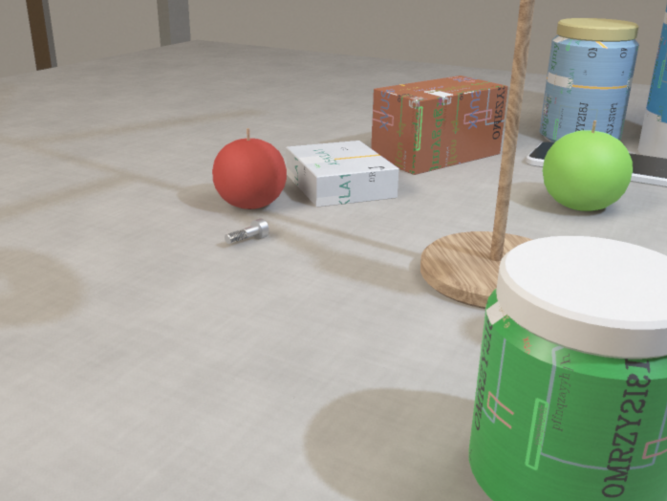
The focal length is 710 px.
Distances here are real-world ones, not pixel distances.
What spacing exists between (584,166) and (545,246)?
1.008 ft

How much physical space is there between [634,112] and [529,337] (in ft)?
2.571

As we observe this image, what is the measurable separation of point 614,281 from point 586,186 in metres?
0.331

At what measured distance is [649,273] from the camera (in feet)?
0.894

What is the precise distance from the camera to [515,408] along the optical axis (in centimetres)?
26.9

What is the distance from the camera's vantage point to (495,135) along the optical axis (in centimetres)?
74.3

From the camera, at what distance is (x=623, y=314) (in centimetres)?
24.4

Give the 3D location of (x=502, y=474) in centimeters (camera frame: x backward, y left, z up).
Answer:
(-28.4, -6.7, -8.9)

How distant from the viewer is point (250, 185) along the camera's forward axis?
22.44 inches

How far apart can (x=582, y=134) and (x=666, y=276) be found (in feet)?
1.136

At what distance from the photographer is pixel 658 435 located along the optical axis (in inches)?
10.11

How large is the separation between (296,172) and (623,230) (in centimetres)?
28.3

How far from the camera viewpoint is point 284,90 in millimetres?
1038

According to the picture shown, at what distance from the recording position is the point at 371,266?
0.505m

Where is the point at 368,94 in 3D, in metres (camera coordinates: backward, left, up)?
(-1.021, -0.050, 0.225)

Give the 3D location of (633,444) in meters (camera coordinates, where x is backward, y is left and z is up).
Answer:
(-0.255, -0.107, -0.069)

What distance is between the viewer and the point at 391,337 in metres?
0.419

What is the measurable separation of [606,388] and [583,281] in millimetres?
41
